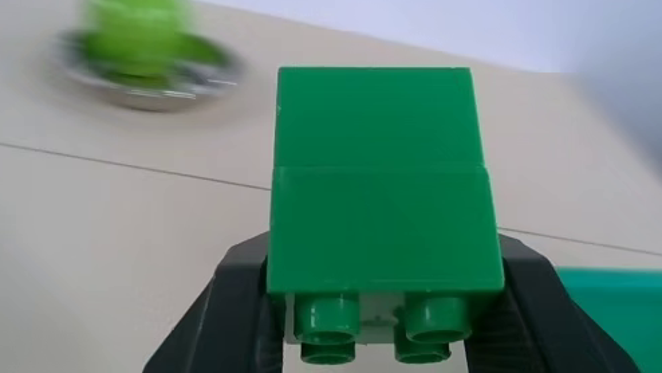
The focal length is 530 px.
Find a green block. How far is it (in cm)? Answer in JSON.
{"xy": [386, 228], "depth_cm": 7.4}
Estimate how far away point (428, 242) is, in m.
0.073
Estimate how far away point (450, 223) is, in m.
0.074
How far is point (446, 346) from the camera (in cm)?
9.0
